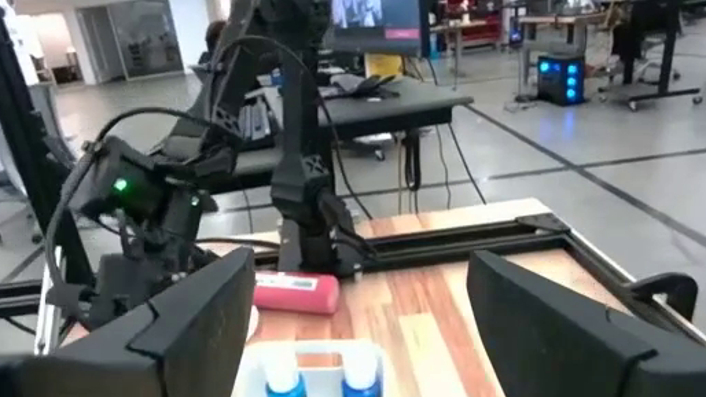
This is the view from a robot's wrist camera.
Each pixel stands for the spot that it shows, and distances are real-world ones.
Q1. Next, the distance between the point at (653, 88) and the point at (184, 67). No need to be exact.
A1. 5.0 m

Q2. Work out how far the point at (506, 280) is from the camera's viewpoint. No need to be exact.
A2. 0.1 m

Q3. If I'm looking through this camera, how far away is the point at (595, 175)? No need to be exact.
A3. 3.1 m

Q4. Report the depth value at the point at (0, 227). No need to be exact.
A4. 3.1 m

